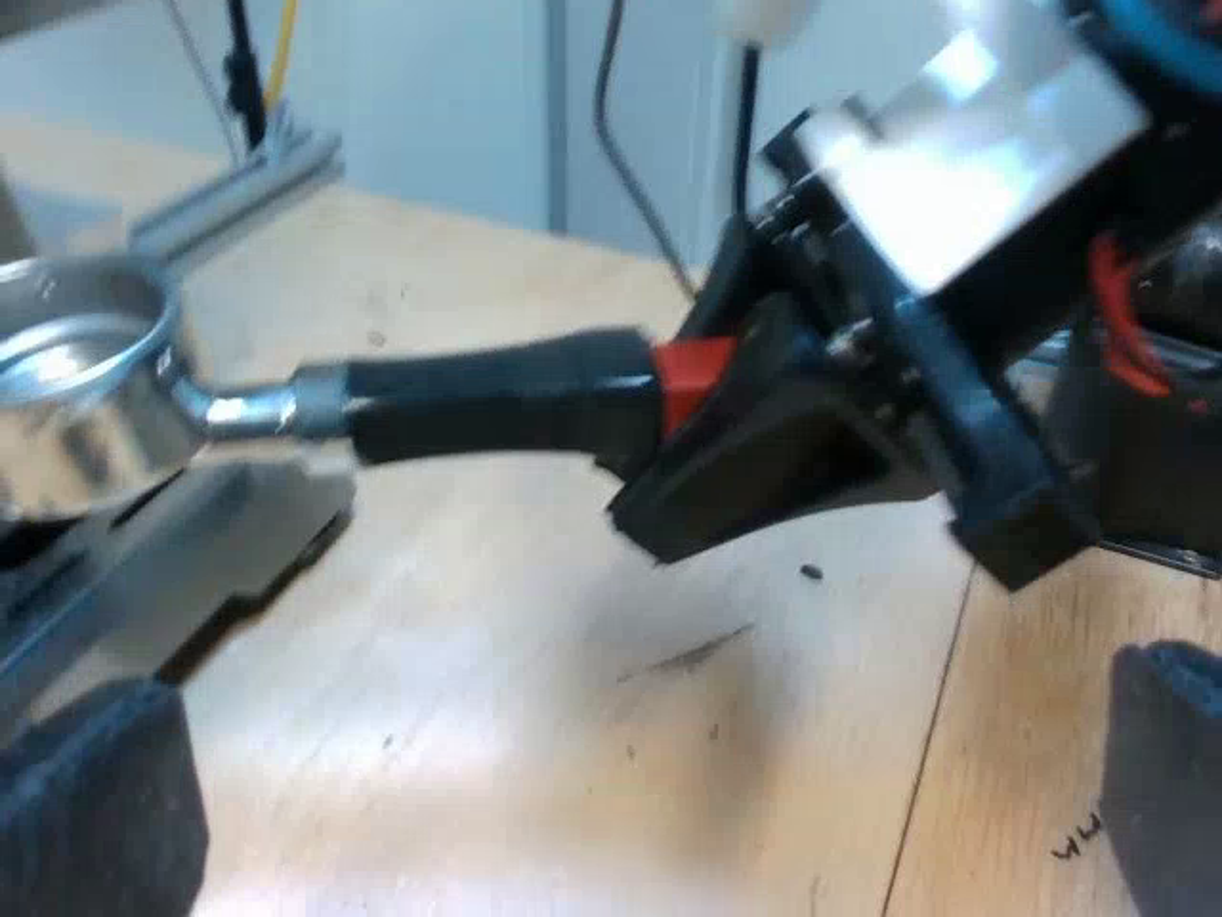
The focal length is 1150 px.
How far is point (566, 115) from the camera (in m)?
1.38
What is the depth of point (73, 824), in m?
0.09
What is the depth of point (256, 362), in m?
0.60
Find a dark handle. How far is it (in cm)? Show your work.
Location: (579, 392)
Endpoints: (350, 402), (659, 402)
Size in the image = 659 - 350 = 309 px
Real size ≈ 7.0 cm
Distance = focal length * real size / size in the image = 1150 * 7.0 / 309 = 26.1 cm
